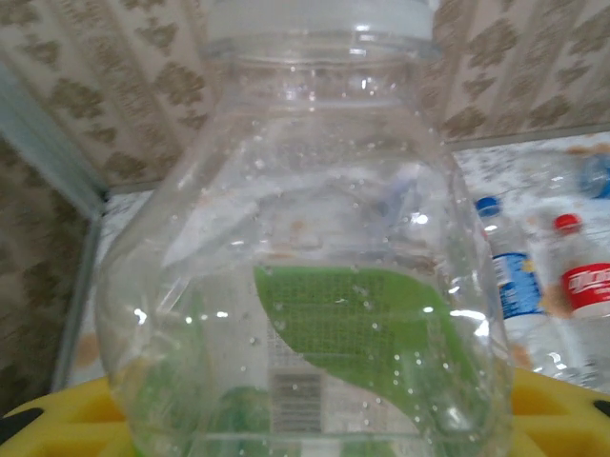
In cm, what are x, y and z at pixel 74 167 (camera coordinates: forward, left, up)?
(58.3, 37.0, 9.8)

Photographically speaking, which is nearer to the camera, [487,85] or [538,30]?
[538,30]

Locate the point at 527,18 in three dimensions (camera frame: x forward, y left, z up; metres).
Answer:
(0.468, -0.279, 0.268)

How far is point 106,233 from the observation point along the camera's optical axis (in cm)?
57.4

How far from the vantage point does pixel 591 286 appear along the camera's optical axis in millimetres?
420

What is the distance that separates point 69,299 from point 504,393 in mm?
649

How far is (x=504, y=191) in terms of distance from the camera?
0.558 meters

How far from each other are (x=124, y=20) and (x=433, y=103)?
432 millimetres

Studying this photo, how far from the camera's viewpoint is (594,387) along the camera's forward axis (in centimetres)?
41.2

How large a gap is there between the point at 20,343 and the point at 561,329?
67.8cm

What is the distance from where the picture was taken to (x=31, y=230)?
512 mm

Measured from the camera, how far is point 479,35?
48.1 centimetres

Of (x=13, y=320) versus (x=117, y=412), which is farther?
(x=13, y=320)

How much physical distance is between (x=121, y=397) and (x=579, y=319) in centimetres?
53.6

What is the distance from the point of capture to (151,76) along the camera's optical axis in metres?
0.484

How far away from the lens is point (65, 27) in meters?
0.421

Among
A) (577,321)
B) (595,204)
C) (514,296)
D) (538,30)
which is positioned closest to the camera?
(514,296)

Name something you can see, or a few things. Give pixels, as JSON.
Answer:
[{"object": "clear green-label bottle", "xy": [315, 286]}]
